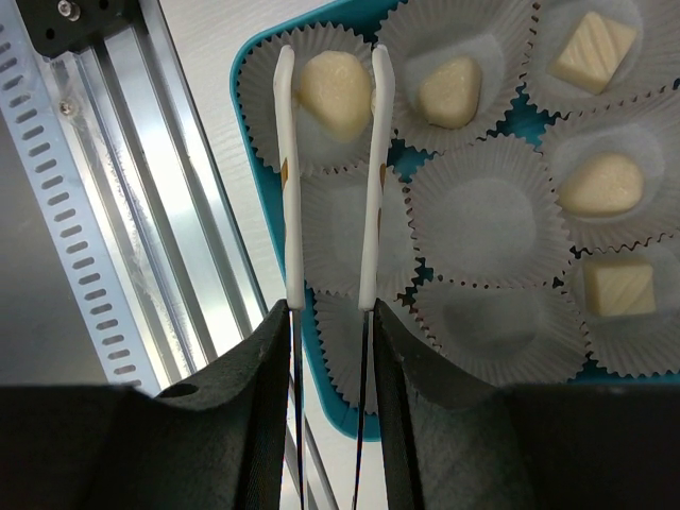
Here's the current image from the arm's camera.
Estimate how far from the lens point (593, 258) is. Round it.
Answer:
20 centimetres
Point (581, 95) is how far from the camera? Round it.
Answer:
19 centimetres
I need the actual distance from point (194, 277) to point (302, 92), not the on-screen one. Round it.
Answer:
14 centimetres
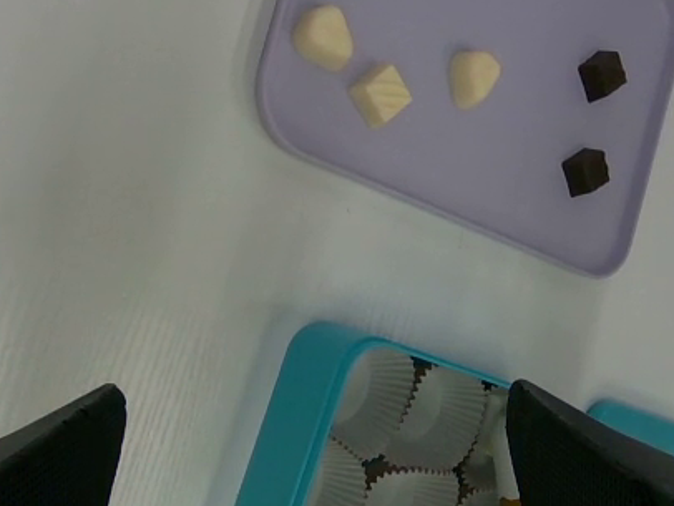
Estimate how far from the lens point (25, 483) is. Round it.
Answer:
10 centimetres
Point (477, 501) is how far from the camera? Round it.
Answer:
39 centimetres
I need the actual distance from point (585, 478) to point (25, 483), not the on-screen one. Round it.
Answer:
9 centimetres
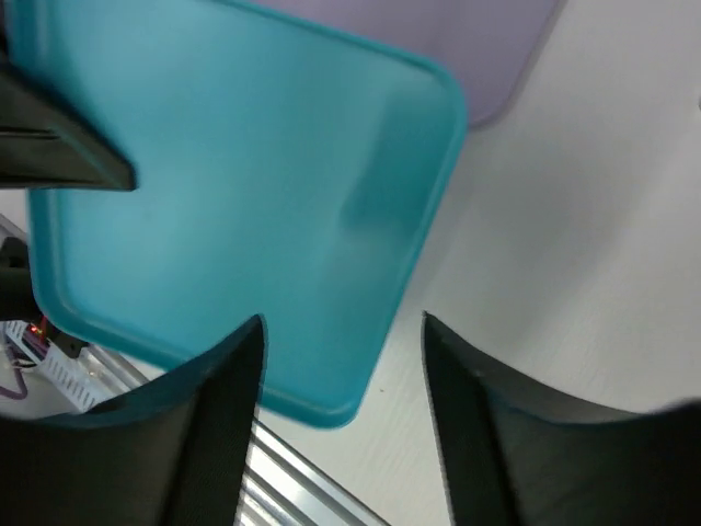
Estimate how far from the lens point (142, 459) is. Round it.
Answer:
6 centimetres
Point (61, 103) is how far from the camera? Round it.
Answer:
19 centimetres
I need the actual distance from point (142, 459) to point (169, 381), not the on-screen one. Round it.
Answer:
3 centimetres
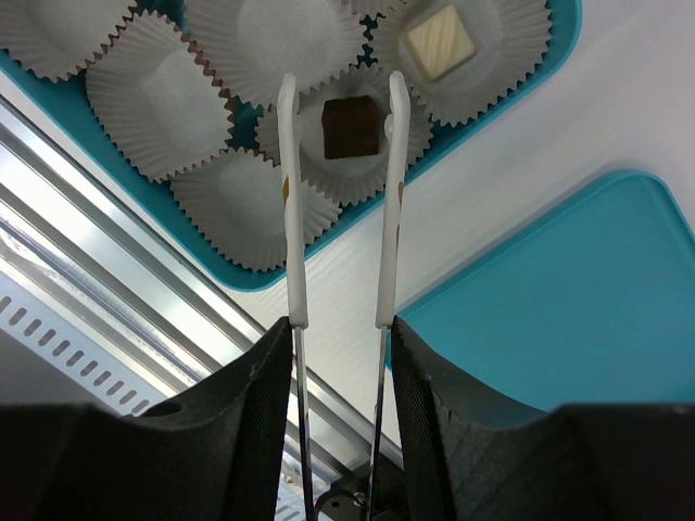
Estimate how far from the lens point (443, 139) is. Round it.
Answer:
20 centimetres
Point (306, 22) is how far from the camera? Round it.
Answer:
18 centimetres
I need the actual distance from point (64, 318) to point (51, 208), not the on-screen one. Round it.
Answer:
7 centimetres
